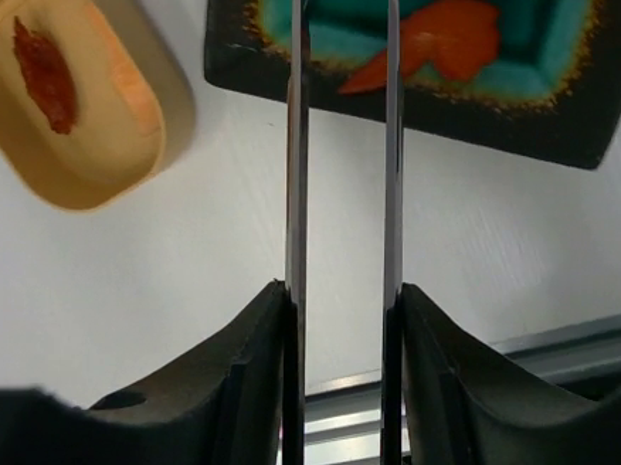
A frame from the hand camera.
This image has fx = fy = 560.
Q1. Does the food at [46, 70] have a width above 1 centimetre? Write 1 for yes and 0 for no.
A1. 1

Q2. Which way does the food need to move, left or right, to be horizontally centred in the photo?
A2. right

